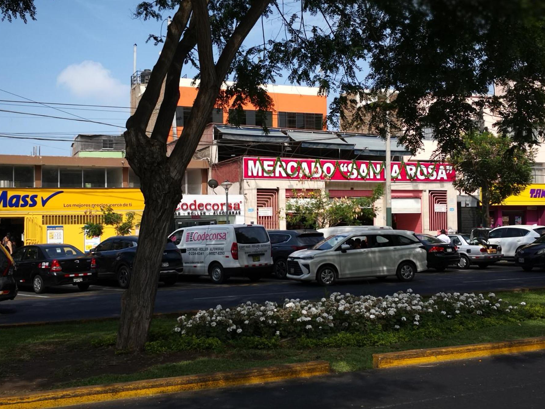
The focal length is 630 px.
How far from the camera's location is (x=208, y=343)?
30.7 ft

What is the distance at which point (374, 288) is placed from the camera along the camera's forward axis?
1770 centimetres

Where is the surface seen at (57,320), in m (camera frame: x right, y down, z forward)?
(-4.40, 2.37, 12.86)

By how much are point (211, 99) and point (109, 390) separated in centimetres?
416

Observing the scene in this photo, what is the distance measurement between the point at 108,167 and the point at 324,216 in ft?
44.2

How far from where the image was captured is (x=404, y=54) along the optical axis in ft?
36.8

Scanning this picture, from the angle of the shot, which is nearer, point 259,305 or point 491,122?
point 259,305

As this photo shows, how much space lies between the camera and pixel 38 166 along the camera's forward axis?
3536cm

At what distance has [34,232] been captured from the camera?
111 feet

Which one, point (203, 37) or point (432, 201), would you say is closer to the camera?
point (203, 37)

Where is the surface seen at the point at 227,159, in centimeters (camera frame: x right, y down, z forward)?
(-284, -285, 3955)

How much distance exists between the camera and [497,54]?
10.4 m

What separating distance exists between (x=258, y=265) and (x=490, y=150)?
17.6 meters

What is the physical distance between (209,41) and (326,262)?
11.8 m

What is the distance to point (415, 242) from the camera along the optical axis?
20.8m

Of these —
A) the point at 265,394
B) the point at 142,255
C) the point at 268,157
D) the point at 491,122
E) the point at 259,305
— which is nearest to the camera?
the point at 265,394

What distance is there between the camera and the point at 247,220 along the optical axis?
3519 cm

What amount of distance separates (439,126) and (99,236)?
26118mm

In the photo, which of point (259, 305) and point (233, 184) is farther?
point (233, 184)

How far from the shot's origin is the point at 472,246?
2720 cm

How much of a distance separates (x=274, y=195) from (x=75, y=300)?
19.8m

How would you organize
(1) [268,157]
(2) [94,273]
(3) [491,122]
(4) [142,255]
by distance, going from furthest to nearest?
(3) [491,122] > (1) [268,157] > (2) [94,273] > (4) [142,255]

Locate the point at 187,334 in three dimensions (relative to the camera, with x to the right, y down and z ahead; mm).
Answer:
(-1316, 2027, 9780)
